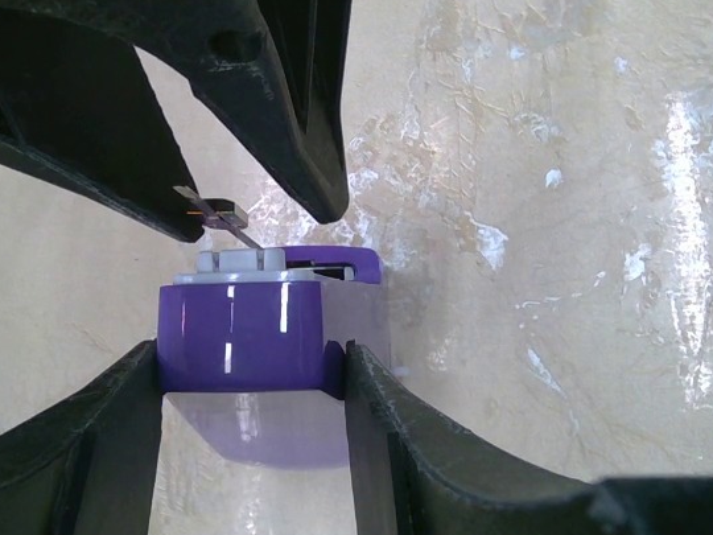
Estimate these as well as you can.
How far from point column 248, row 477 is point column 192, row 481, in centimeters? ~3.6 centimeters
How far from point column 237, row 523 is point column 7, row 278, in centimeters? ~23.6 centimeters
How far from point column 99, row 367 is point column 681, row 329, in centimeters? ~32.8 centimeters
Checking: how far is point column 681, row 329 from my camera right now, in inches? ~11.5 inches
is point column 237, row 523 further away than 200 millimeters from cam yes
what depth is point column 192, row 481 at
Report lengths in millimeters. ~325 millimeters
